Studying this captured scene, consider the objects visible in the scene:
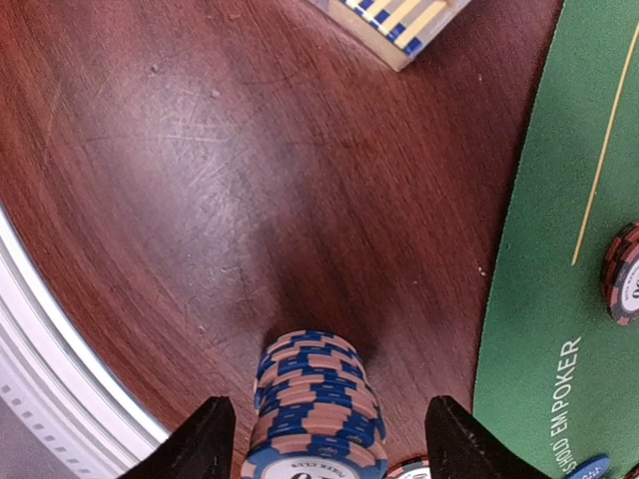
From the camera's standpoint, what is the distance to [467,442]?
6.4 centimetres

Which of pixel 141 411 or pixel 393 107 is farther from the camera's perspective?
pixel 141 411

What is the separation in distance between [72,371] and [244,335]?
10.3 cm

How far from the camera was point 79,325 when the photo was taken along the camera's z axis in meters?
0.120

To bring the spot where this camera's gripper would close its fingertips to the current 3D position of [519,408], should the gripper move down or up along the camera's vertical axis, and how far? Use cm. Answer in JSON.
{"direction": "down", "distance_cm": 2.6}

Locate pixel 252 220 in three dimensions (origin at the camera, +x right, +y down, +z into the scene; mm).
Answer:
(-23, -5, 105)

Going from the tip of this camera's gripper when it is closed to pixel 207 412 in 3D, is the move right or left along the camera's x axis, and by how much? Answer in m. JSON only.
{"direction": "left", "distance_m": 0.033}

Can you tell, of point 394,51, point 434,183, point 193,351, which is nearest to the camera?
point 394,51

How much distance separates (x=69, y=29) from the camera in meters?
0.084

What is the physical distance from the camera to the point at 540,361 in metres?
0.119

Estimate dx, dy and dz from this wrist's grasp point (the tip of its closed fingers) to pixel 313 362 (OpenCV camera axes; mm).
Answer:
(-5, -16, 7)

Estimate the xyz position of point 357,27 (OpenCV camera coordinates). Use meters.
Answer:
(0.009, -0.056, 0.078)

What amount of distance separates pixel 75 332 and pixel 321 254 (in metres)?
0.119

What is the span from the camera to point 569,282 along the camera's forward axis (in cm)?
10.8

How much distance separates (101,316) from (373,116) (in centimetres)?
13.0

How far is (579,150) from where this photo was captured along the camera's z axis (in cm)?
9.3

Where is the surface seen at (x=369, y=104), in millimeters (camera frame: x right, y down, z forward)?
(13, -39, 94)

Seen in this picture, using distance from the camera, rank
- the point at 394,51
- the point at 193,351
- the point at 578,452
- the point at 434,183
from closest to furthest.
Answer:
1. the point at 394,51
2. the point at 434,183
3. the point at 193,351
4. the point at 578,452

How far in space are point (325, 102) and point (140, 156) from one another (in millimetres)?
63

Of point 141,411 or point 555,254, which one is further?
point 141,411

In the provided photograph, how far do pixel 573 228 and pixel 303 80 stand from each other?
107 mm

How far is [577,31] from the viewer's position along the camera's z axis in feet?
0.262

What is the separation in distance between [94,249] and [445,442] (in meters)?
0.134

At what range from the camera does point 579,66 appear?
0.275 ft

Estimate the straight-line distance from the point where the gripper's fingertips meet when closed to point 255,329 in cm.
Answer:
4.2

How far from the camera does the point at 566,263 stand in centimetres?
10.5

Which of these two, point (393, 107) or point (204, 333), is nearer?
point (393, 107)
